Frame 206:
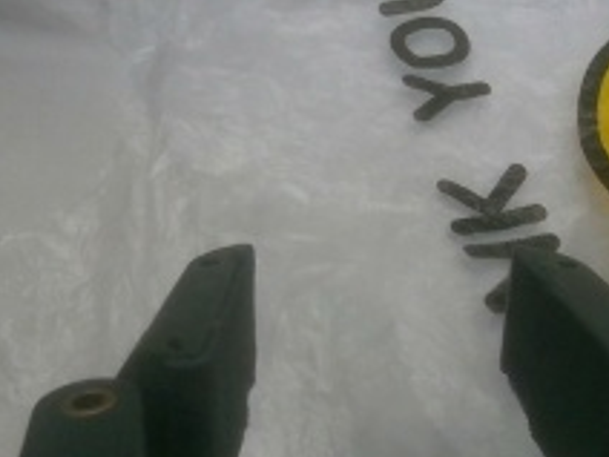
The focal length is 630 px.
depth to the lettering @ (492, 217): 7 inches.
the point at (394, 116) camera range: 8 inches.
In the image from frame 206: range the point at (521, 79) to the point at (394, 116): 2 inches.
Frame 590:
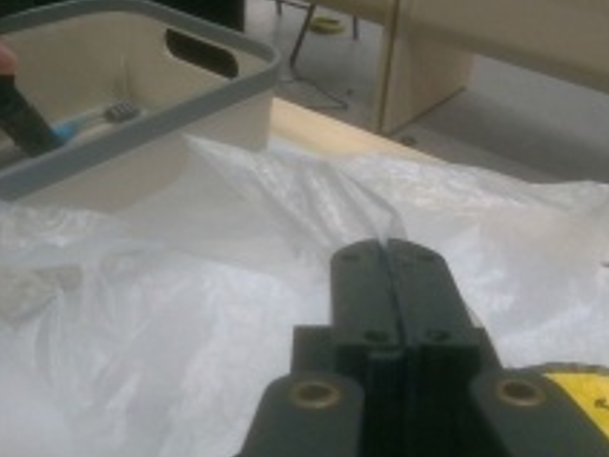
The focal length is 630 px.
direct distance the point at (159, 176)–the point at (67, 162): 3 inches.
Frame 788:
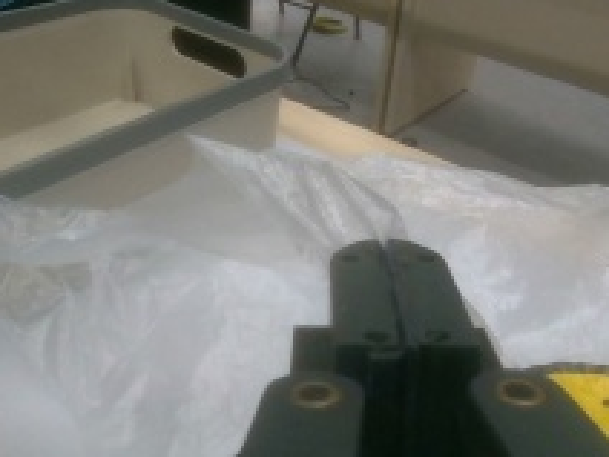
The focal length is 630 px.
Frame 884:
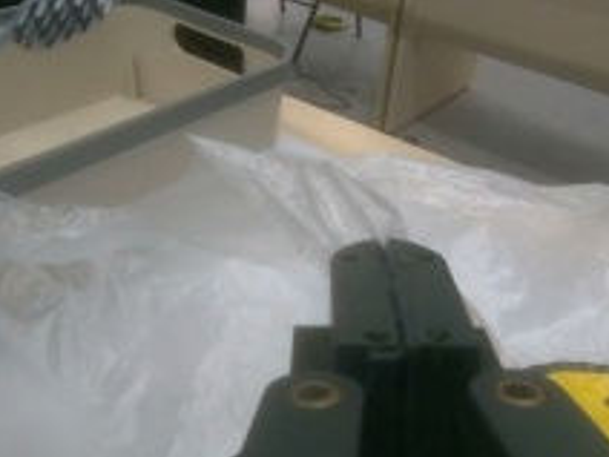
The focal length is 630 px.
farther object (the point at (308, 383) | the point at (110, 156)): The point at (110, 156).
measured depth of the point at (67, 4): 7 inches.
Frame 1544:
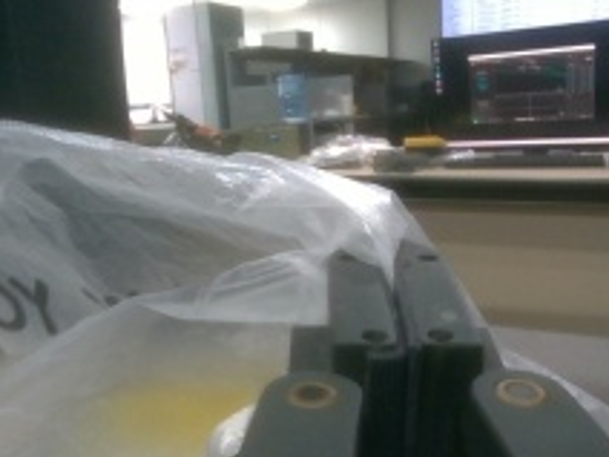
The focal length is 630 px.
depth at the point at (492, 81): 75 inches.
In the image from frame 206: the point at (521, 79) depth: 8 inches.
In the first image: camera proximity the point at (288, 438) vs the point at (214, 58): The point at (288, 438).
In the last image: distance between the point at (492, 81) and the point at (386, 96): 107 inches.
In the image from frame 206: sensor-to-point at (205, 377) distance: 3 inches.
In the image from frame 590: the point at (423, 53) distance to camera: 74 inches.
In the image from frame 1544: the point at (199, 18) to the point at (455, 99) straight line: 118 inches.
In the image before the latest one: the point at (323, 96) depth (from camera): 87 inches.
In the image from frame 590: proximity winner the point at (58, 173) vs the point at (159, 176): The point at (58, 173).
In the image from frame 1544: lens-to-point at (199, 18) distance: 177 inches.
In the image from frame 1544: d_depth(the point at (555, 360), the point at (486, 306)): 20 inches.
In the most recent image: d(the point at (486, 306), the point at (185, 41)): 136 inches.
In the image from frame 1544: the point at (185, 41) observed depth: 176 inches.
